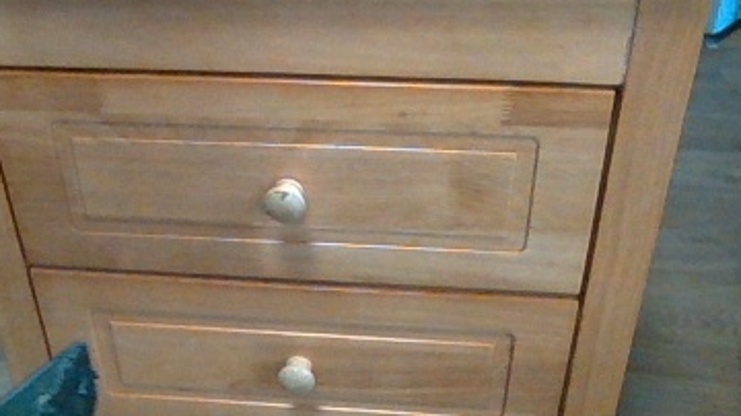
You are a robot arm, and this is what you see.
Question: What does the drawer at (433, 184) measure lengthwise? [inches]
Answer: 14.5 in

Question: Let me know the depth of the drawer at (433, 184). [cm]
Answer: 49.4 cm

